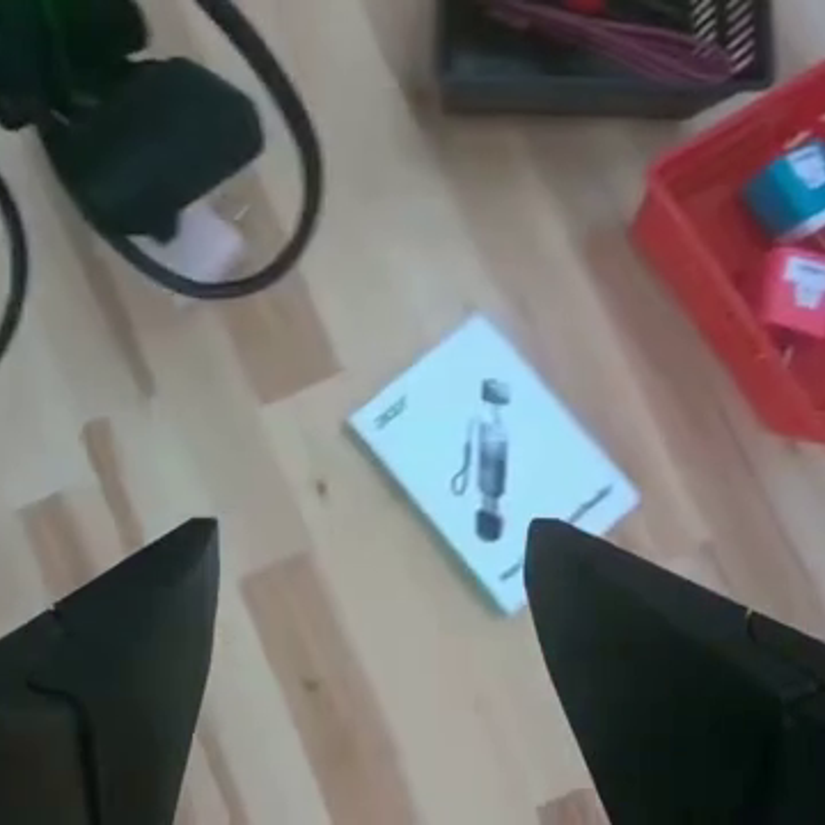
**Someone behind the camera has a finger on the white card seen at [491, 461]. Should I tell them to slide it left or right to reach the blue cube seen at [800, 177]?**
Right

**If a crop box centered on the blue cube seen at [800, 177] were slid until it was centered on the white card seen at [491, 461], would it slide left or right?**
Left

